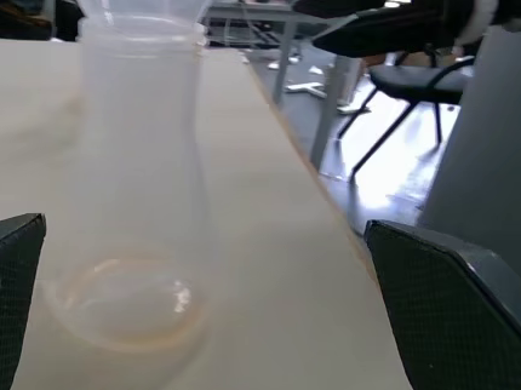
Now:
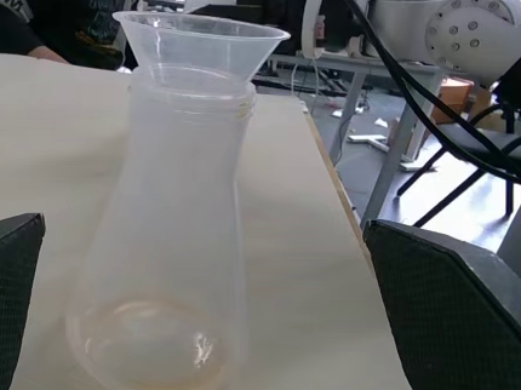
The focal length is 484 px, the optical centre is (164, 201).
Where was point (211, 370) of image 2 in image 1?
[191, 314]
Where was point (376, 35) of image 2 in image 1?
moved
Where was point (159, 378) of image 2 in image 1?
[144, 328]
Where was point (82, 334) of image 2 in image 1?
[62, 299]
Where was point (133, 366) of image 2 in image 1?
[117, 321]
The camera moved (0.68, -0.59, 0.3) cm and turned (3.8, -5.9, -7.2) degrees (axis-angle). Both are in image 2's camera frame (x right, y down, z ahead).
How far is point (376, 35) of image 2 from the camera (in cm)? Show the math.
In image 1: it moved, so can't triangulate
Depth ≈ 35.7 cm
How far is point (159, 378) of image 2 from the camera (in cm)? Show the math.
In image 1: (144, 328)
Lens distortion: small
Corrected for the turn = (144, 328) rotated by (-3.8, 5.9, 7.2) degrees = (176, 362)
Disparity in x = 176 - 159 = 17 px
Pixels from centre = 176 - 164 = 12 px
Depth = (focal length · move right - pixels from centre · move ahead) / disparity = (484 · 0.68 - 12 · 0.3) / 17 = (329.12 - 3.6) / 17 = 325.52 / 17 = 19.1 cm
